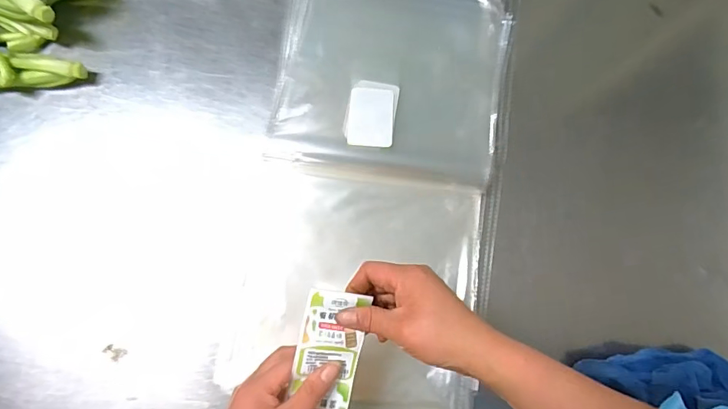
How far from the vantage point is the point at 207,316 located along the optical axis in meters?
0.522

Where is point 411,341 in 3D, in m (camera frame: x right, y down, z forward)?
(0.036, 0.105, 0.355)

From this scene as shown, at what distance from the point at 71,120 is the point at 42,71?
6.2cm

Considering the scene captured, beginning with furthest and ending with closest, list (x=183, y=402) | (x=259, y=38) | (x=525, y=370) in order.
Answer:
(x=259, y=38) > (x=183, y=402) > (x=525, y=370)

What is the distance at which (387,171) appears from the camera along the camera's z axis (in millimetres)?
541

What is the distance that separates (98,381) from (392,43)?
509 mm

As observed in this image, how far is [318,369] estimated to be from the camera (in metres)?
0.396

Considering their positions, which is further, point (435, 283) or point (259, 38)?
point (259, 38)

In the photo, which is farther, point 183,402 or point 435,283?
point 183,402

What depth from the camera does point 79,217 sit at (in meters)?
0.522

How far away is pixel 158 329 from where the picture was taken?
0.520m

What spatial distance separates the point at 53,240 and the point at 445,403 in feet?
1.546

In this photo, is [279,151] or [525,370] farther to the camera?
[279,151]

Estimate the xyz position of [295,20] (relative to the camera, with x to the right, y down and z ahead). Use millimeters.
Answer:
(-83, -223, 559)

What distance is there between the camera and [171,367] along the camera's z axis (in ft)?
1.689

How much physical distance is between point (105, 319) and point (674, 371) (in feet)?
1.974

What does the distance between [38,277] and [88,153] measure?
0.150 m

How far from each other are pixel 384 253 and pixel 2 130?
467 mm

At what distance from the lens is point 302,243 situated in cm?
53.2

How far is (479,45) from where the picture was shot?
56.1 centimetres

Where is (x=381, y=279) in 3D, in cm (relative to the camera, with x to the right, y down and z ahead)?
(1.4, 6.2, 38.0)

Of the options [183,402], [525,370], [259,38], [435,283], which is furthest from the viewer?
[259,38]

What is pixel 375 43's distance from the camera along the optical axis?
56.4 cm
